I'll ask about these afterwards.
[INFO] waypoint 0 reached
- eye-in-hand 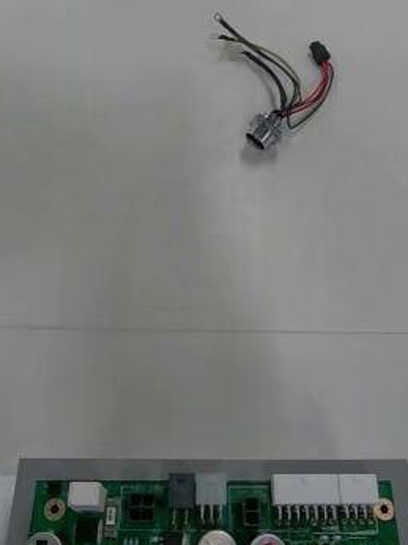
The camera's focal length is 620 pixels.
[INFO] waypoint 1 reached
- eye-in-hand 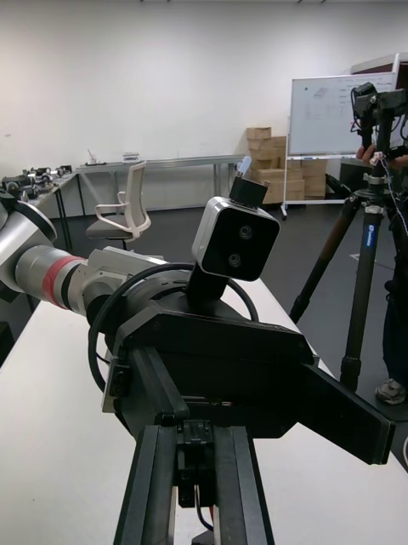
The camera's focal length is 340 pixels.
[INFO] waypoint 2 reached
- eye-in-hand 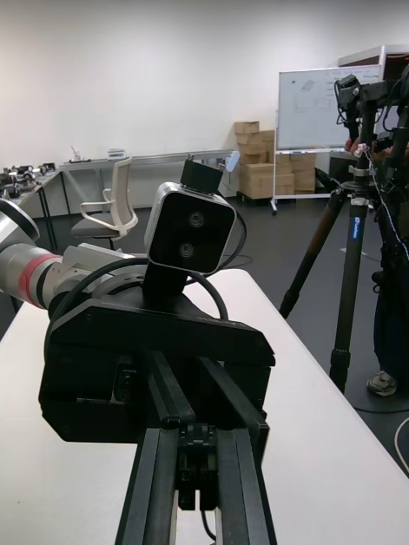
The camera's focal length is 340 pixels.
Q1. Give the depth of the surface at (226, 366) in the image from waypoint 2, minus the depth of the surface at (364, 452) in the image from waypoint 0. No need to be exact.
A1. -28 cm

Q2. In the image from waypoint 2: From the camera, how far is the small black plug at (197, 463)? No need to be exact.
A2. 9 cm

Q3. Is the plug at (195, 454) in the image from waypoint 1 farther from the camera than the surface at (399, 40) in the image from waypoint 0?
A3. no

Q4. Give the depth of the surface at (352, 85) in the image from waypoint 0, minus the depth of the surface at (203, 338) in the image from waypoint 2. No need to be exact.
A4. 46 cm

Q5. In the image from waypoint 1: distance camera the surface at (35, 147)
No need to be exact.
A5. 433 cm

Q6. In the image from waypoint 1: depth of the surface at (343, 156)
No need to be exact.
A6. 421 cm

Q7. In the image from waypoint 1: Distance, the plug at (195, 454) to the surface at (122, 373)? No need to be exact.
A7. 8 cm

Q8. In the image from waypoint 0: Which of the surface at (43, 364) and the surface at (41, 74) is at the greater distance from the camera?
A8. the surface at (41, 74)

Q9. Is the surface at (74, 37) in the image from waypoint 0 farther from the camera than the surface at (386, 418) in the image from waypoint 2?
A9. no

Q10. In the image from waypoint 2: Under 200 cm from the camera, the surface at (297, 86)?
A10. no

